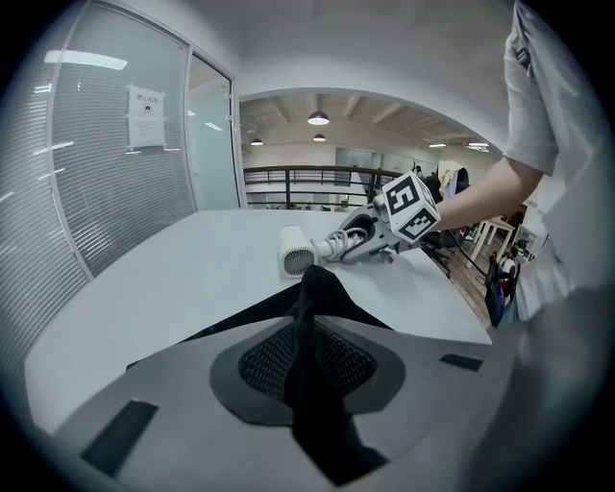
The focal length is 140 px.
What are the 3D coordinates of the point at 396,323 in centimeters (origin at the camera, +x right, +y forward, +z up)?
(13.6, 17.8, -11.7)

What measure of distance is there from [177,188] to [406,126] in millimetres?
6688

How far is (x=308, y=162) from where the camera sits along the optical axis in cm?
497.4

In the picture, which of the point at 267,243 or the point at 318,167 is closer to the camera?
the point at 267,243

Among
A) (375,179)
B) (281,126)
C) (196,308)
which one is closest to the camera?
(196,308)

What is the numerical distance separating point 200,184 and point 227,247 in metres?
1.416

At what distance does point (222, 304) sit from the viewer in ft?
0.692

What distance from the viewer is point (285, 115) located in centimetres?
389.6

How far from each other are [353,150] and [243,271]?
6.028 metres

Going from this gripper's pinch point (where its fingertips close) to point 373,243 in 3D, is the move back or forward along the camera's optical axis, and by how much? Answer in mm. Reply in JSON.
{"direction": "forward", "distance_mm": 136}

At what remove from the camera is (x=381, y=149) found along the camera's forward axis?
4482 mm

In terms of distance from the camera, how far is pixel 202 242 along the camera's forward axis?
396mm

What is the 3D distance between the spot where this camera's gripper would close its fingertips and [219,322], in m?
0.155

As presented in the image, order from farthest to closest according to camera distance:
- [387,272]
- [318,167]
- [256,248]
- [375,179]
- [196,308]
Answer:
[375,179]
[318,167]
[256,248]
[387,272]
[196,308]

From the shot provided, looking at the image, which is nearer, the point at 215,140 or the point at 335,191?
the point at 215,140

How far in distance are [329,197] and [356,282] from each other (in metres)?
3.148

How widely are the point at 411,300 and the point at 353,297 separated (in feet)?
0.359

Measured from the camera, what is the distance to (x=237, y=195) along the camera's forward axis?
6.647 feet

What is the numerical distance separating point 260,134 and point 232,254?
5711 mm

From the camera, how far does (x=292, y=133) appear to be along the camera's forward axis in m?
4.343

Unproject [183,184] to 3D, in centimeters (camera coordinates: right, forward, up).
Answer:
(-106.6, 99.5, 53.7)

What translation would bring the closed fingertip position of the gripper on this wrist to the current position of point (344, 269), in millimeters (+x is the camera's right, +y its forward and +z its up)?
(75, 182, 2)

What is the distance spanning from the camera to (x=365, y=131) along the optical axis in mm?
4205

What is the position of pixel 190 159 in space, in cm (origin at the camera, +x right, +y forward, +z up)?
(-104.0, 100.7, 77.9)

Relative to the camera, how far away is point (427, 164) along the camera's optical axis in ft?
12.670

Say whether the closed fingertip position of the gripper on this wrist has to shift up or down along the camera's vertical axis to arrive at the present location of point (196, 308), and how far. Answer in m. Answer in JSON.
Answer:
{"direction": "down", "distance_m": 0.053}

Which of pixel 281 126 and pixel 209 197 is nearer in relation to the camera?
pixel 209 197
